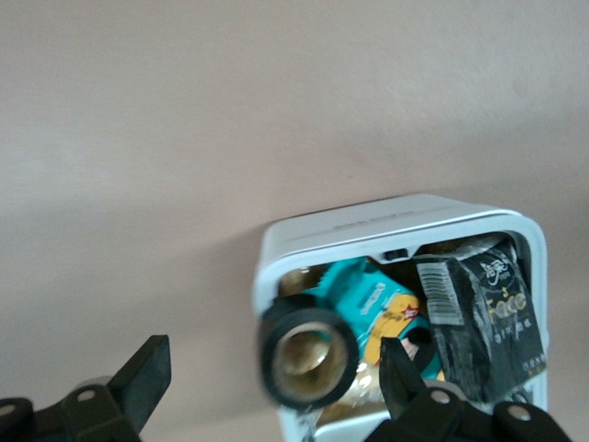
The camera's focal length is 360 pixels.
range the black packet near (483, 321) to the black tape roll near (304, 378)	92 millimetres
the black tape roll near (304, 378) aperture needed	48 millimetres
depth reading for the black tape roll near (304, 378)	177 millimetres
